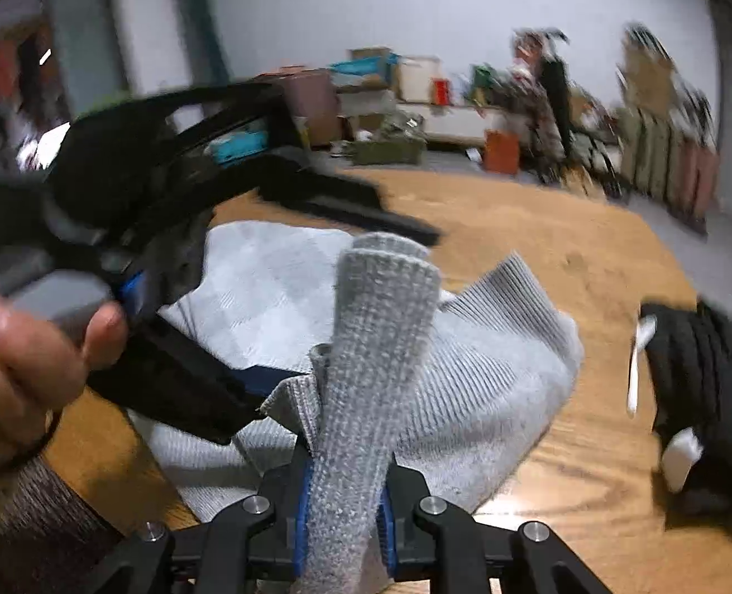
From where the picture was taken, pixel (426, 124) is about 2.389 metres away.
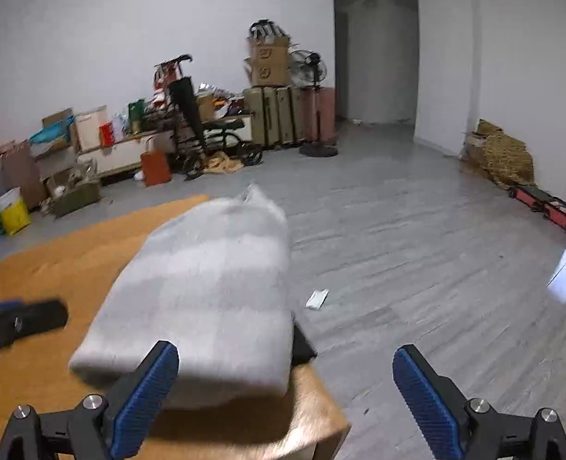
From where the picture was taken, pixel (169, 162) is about 2.471 metres away.
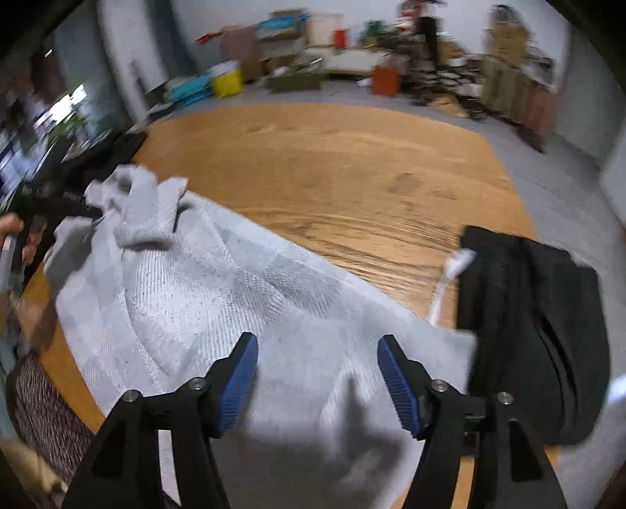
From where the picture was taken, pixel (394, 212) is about 0.289 metres away.
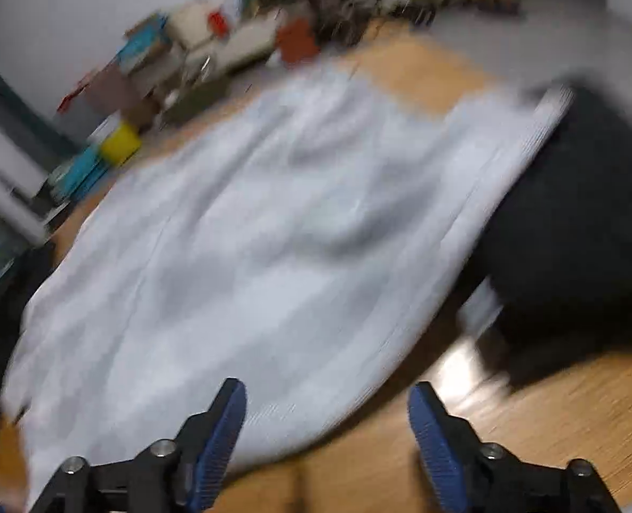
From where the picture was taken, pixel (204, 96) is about 2.057 metres away.
